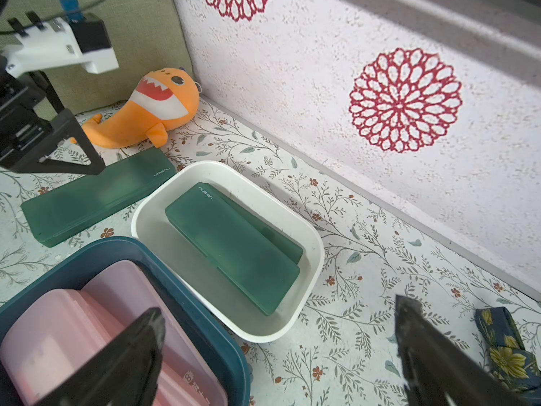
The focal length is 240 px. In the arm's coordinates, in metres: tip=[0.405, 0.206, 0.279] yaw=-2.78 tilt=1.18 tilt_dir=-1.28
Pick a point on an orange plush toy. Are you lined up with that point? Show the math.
Orange plush toy: at (147, 110)
Where the gripper would land if lowered straight down: (247, 372)
Gap right in the image ≈ -0.214 m
Gap up in the image ≈ 0.348 m
Image right, in the arm's axes = (cos(yaw), sin(yaw)) = (cos(-2.78), sin(-2.78)) = (-0.935, -0.354)
Image up, in the arm's axes = (-sin(yaw), cos(yaw)) = (0.354, -0.935)
Move = gap right × image right + gap up × image up = -0.214 × (-0.935, -0.354) + 0.348 × (0.354, -0.935) = (0.323, -0.250) m
New position = tip + move = (0.405, 0.206) + (0.323, -0.250) = (0.728, -0.044) m
Length of the move = √(0.323² + (-0.250)²) = 0.408 m
Lined up (within 0.02 m)? 0.408 ≥ 0.02, so no
